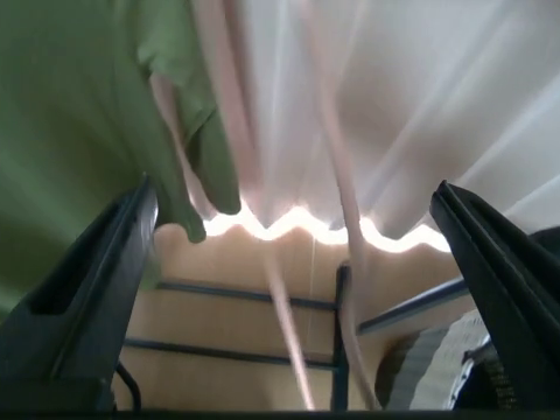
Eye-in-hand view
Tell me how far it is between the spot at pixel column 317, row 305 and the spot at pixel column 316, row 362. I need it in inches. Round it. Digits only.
6
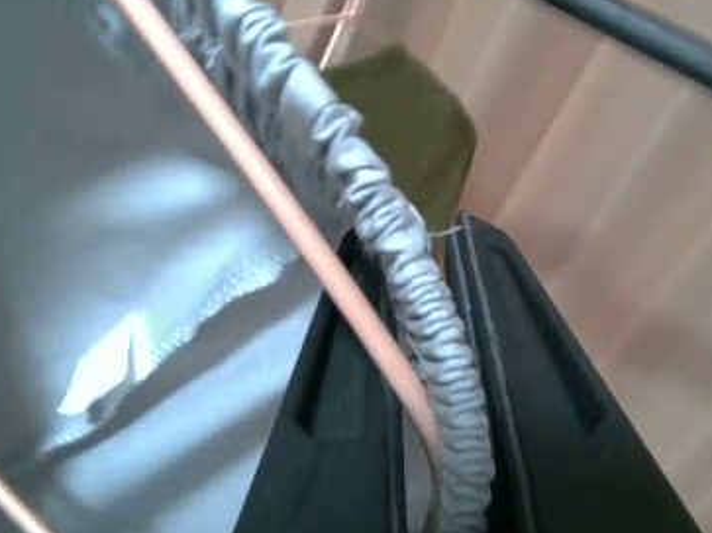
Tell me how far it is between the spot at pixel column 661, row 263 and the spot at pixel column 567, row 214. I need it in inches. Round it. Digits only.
4
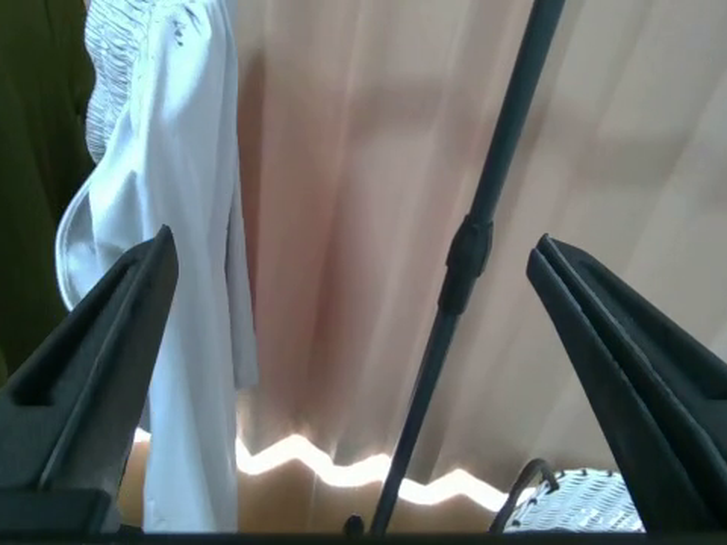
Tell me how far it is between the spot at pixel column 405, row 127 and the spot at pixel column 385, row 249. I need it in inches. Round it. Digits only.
8
